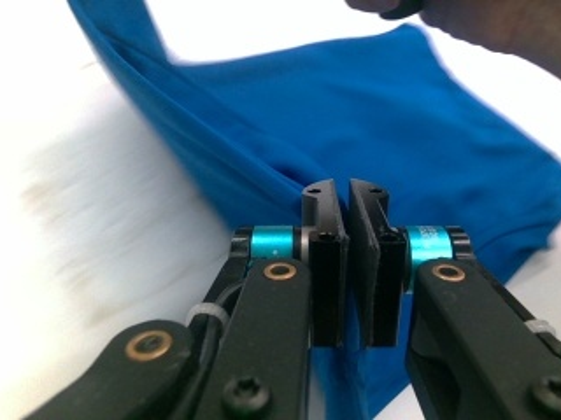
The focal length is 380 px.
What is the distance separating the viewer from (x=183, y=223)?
0.189 metres

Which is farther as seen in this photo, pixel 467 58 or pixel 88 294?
pixel 467 58

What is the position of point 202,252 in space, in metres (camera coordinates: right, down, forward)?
(-0.036, 0.020, 0.181)

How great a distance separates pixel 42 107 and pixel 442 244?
8.80 inches

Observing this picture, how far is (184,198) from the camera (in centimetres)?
19.9

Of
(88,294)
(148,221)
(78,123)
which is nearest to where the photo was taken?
(88,294)

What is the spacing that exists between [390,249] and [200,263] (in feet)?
0.373

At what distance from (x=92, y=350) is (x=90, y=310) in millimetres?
16

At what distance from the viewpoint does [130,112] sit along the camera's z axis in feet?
0.754

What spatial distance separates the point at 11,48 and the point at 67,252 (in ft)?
0.520

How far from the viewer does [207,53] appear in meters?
0.286

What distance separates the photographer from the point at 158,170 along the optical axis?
0.678 ft

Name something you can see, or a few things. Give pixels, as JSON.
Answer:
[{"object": "blue cloth", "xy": [393, 114]}]

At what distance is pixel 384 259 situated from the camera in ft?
0.271

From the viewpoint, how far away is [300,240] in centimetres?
9.3

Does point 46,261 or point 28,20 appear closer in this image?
point 46,261

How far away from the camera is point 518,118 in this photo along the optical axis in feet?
1.082

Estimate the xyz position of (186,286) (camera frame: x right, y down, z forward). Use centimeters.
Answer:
(-4.0, 3.3, 16.9)
